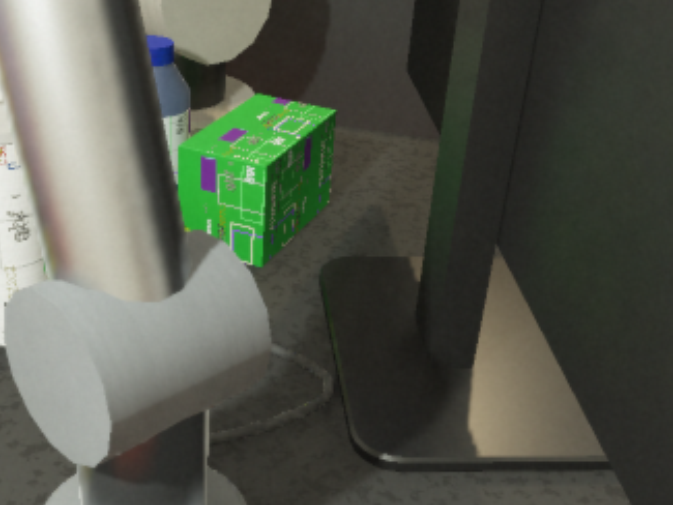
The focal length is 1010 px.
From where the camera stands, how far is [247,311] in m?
0.379

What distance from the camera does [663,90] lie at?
0.366 m

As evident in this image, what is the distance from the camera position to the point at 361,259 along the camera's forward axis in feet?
2.294

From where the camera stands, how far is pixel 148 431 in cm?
35.9

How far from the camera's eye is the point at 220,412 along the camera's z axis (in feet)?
1.808

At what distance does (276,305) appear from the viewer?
657 millimetres

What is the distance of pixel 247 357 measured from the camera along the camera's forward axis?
38.1cm

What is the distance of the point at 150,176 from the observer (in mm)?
352
